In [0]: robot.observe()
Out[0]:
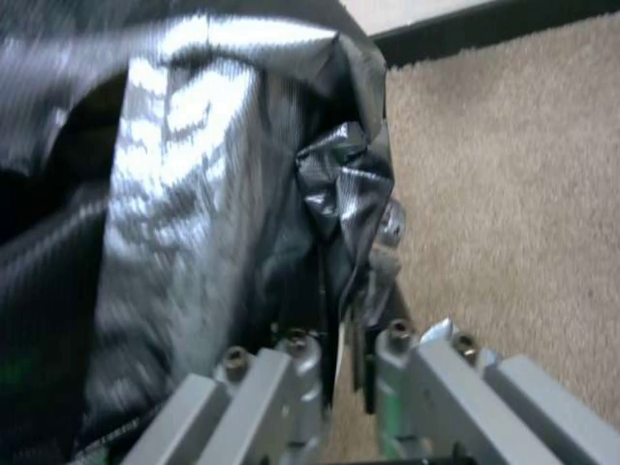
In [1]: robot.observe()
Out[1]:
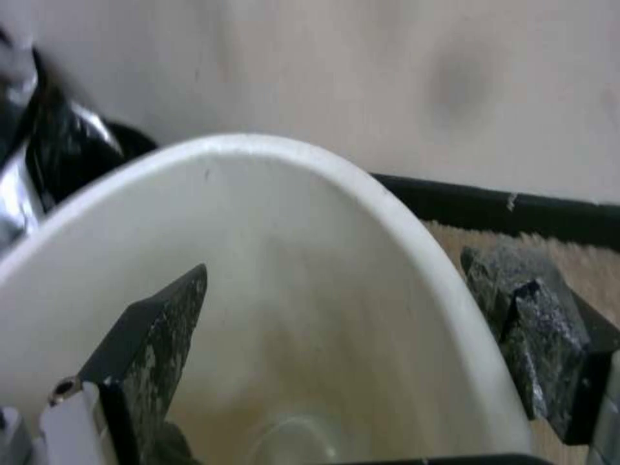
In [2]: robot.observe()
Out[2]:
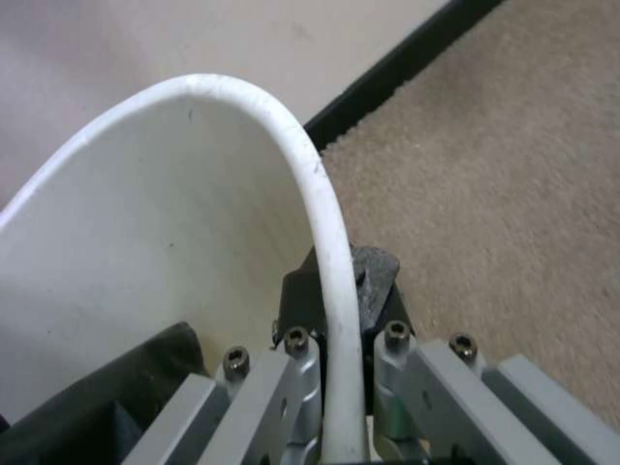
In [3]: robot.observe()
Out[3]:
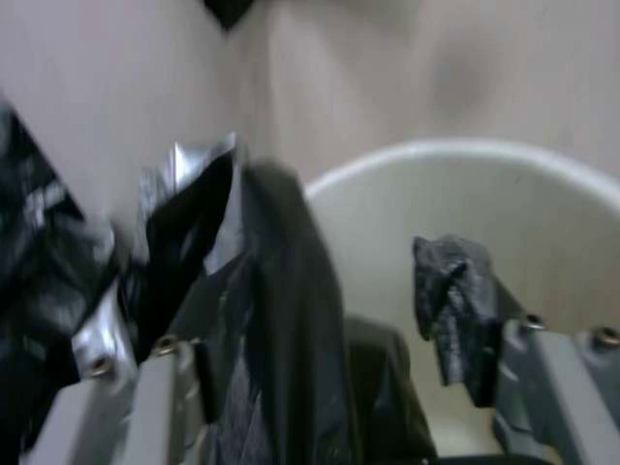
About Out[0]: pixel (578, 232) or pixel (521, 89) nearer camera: pixel (578, 232)
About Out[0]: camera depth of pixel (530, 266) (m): 0.314
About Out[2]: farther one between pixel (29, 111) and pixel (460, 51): pixel (460, 51)
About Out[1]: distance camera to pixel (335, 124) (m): 0.407
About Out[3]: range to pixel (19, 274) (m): 0.459
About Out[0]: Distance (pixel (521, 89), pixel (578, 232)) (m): 0.180
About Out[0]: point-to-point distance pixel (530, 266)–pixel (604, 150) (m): 0.155
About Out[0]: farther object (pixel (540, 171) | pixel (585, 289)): pixel (540, 171)
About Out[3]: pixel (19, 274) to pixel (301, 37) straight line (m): 0.481
